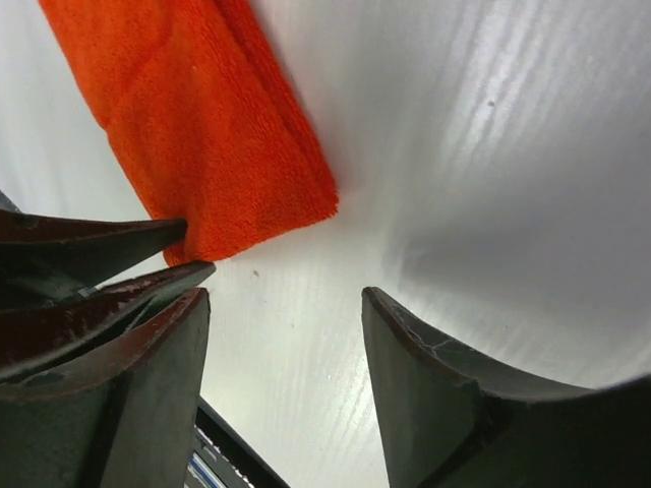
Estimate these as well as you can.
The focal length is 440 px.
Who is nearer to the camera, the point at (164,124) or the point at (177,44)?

the point at (177,44)

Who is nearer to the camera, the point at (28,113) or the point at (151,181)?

the point at (151,181)

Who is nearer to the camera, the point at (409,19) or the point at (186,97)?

the point at (409,19)

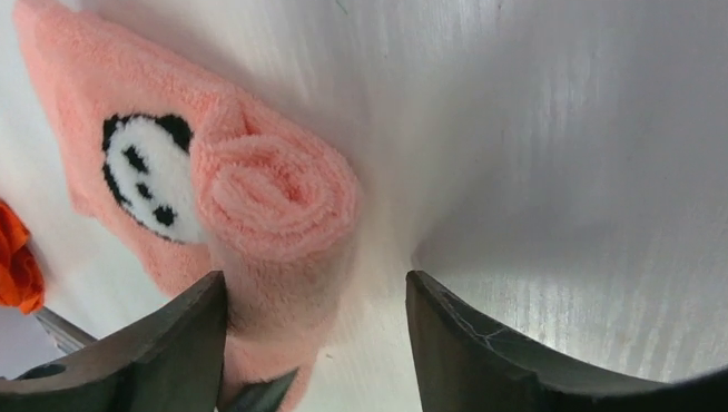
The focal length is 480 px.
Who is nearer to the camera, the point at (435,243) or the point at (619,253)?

the point at (619,253)

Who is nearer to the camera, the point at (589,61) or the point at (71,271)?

the point at (589,61)

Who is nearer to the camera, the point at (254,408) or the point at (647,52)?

the point at (647,52)

